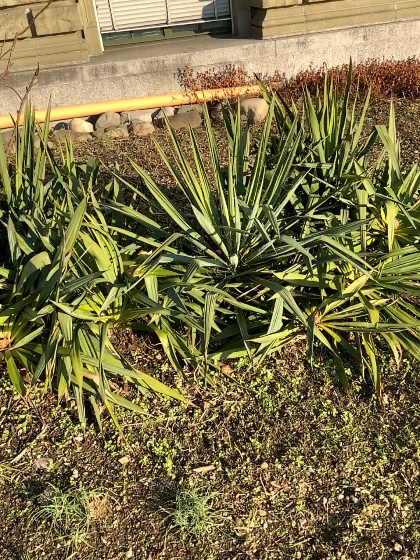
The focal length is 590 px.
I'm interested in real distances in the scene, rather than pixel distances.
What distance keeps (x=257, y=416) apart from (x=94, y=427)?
0.54 m

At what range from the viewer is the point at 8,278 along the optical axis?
210 centimetres

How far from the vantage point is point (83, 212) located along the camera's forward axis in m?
2.08

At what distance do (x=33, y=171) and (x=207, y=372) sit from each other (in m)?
1.00

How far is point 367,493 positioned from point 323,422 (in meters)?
0.30

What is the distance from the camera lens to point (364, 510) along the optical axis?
65.4 inches

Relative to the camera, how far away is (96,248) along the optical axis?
6.73 feet

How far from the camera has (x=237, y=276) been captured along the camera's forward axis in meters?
2.35

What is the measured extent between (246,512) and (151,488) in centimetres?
28

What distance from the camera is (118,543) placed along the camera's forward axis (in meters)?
1.61

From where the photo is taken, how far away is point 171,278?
7.15ft

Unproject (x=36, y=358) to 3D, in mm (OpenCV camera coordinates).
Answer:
(-606, 274, 2089)

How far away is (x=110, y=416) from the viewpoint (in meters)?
1.99

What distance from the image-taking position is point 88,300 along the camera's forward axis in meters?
2.05

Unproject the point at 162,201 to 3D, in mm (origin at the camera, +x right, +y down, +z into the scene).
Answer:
(-166, -277, 2064)

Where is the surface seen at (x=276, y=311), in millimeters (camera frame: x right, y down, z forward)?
(238, 114, 2108)

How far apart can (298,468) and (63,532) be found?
686 millimetres
